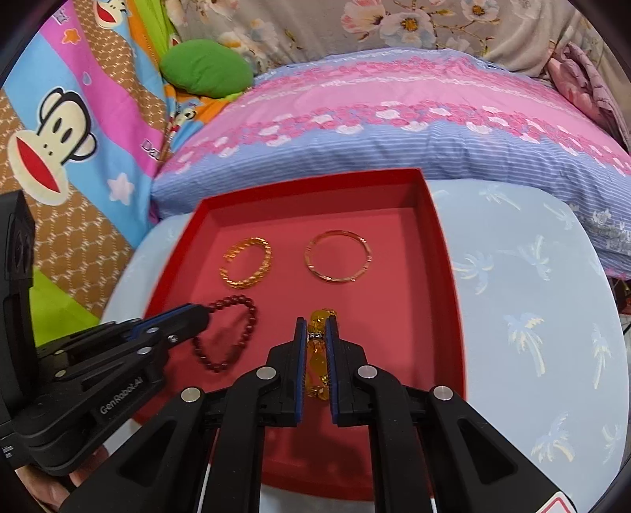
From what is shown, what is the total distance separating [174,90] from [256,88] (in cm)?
28.1

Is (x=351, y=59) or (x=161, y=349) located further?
(x=351, y=59)

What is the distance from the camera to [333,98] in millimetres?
406

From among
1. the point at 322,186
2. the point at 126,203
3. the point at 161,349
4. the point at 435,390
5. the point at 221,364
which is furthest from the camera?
the point at 126,203

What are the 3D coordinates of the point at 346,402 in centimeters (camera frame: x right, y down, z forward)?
(0.9, 4.0, 6.3)

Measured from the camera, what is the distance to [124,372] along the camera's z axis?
0.221ft

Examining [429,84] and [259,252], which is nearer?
[259,252]

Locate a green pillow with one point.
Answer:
[207, 66]

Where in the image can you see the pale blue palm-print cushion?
(532, 296)

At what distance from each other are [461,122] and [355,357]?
1.194 ft

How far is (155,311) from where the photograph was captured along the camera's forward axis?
188mm

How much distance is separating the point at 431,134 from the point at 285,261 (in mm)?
240

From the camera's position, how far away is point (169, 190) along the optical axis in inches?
14.82

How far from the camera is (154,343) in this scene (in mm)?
100

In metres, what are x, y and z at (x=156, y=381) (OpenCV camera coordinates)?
(-0.072, 0.052, 0.083)

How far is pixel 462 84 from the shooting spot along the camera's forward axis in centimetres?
38.4

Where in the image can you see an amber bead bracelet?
[317,351]

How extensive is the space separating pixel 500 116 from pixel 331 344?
45.5 cm

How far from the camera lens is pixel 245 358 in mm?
184

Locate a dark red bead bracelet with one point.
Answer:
[231, 336]

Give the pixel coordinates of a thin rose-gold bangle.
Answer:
(338, 255)

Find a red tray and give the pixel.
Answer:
[315, 185]

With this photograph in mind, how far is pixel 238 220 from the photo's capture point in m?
0.279
